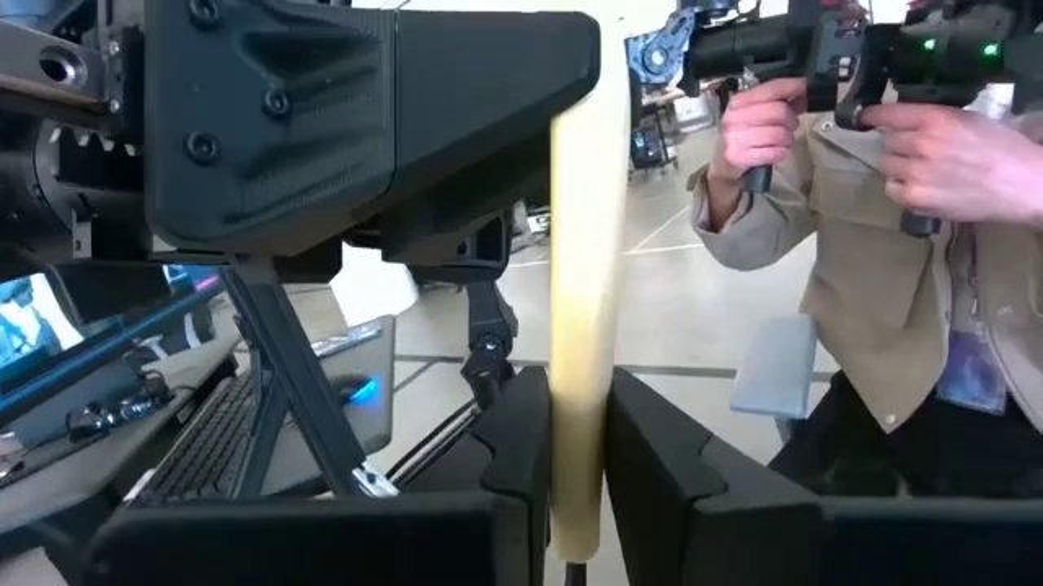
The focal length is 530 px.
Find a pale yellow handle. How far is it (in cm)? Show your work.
Pixel: (592, 127)
Edge pixels: (552, 281), (619, 281)
Span in the image = 619 - 552 = 67 px
Actual span ≈ 1.1 cm
Distance from the camera = focal length × actual span / span in the image = 530 × 1.1 / 67 = 8.7 cm
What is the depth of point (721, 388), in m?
2.170
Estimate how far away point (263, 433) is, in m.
0.469
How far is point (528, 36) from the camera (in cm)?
8.4
